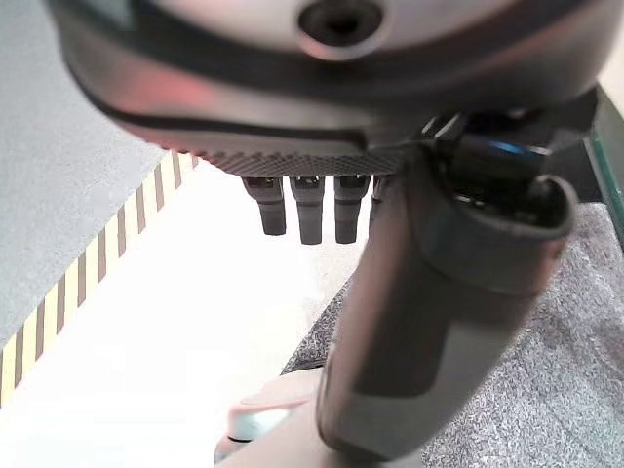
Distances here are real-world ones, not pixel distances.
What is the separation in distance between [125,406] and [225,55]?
701 mm

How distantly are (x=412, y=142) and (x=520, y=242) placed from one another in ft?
0.091

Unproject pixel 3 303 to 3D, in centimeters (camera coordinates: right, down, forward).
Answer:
(-68.7, 12.4, 61.5)

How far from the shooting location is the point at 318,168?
8.3 cm

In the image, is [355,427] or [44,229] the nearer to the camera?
[355,427]

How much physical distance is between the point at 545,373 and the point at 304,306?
1.460 ft

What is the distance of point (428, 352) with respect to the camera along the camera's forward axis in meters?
0.063

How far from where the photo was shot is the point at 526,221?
0.051 m

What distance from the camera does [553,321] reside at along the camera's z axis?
0.551m

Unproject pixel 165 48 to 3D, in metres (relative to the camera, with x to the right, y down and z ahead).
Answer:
(-0.025, -0.030, 0.046)

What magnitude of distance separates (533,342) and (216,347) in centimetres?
58.5

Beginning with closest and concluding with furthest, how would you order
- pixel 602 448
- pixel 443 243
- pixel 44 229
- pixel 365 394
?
pixel 443 243 → pixel 365 394 → pixel 602 448 → pixel 44 229

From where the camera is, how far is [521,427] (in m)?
0.504

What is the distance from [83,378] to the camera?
56.5 centimetres

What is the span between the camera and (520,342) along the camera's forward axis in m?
0.541

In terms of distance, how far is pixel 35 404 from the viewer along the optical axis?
55.6 cm

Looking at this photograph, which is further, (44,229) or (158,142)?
(44,229)

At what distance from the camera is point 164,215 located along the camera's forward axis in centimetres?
65.2

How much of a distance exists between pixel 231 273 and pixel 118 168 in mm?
387

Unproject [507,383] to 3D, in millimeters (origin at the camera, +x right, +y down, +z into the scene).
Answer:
(314, 243, 523)

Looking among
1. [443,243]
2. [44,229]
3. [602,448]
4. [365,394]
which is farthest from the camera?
[44,229]

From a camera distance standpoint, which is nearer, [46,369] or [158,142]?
[158,142]
